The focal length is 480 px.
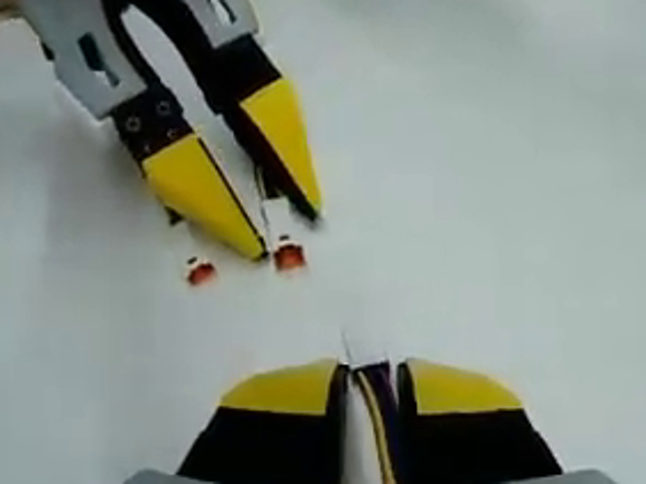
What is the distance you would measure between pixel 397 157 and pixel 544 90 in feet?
0.339

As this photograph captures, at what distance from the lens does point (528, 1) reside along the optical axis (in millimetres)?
336

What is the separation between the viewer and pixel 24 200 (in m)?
0.200

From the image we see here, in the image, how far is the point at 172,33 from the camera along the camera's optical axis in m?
0.176

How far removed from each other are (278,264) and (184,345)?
4.3 centimetres

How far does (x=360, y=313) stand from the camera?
5.88 inches

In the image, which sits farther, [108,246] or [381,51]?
[381,51]

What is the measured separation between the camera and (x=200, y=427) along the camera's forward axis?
12.5 cm

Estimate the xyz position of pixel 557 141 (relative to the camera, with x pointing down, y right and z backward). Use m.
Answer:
(-0.044, 0.109, -0.201)

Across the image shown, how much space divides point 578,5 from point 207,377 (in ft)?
1.285

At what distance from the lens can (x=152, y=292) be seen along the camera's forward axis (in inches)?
6.33

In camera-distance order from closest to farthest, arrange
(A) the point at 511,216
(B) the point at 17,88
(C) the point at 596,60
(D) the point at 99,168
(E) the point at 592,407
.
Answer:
(E) the point at 592,407 → (A) the point at 511,216 → (D) the point at 99,168 → (C) the point at 596,60 → (B) the point at 17,88

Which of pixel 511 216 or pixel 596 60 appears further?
pixel 596 60

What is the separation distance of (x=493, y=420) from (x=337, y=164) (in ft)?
0.451

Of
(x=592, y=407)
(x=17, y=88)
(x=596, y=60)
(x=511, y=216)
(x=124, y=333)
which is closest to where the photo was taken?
(x=592, y=407)

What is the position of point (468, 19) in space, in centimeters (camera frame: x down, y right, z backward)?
(-15.8, 10.5, -30.9)

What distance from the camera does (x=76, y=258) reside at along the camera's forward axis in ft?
0.569

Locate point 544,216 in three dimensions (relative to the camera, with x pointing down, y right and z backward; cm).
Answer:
(-0.7, 8.3, -16.9)

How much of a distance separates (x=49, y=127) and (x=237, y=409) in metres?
0.230

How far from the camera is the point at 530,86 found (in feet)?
0.779

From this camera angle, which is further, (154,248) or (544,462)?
(154,248)

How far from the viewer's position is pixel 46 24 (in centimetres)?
14.4

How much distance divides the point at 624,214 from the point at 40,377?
0.220m
